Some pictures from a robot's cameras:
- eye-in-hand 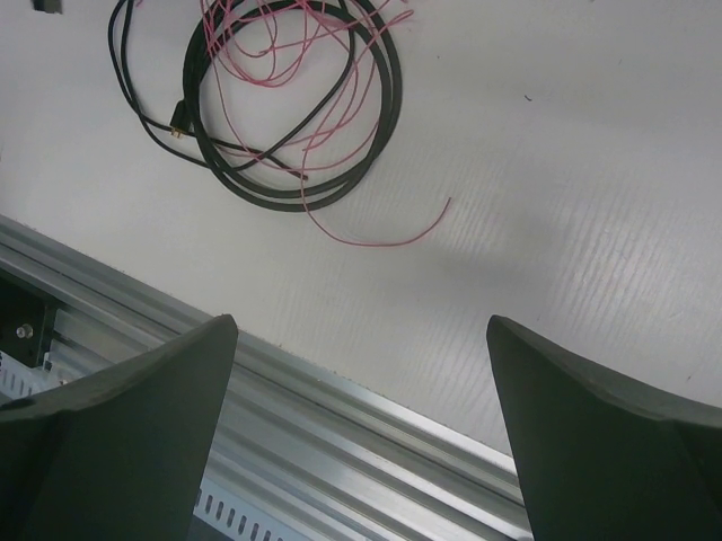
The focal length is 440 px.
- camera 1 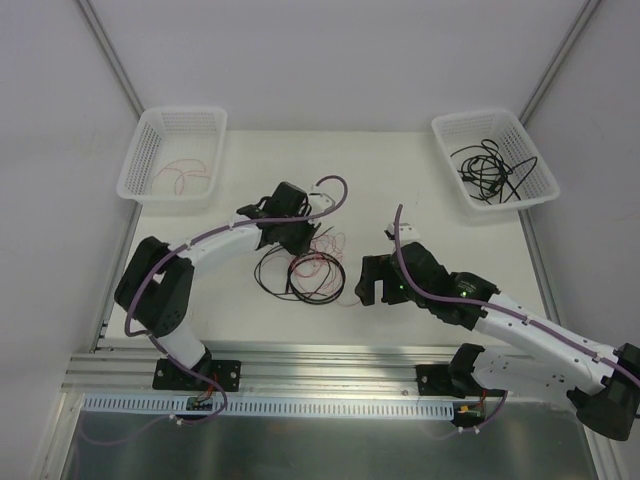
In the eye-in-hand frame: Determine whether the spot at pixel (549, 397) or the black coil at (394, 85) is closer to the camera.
the spot at pixel (549, 397)

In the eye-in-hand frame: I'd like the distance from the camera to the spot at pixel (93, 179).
358 mm

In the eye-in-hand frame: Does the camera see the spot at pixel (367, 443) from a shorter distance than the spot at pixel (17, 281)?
yes

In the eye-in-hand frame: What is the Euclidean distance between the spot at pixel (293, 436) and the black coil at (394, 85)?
250 mm

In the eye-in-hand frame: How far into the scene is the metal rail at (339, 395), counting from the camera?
307 mm

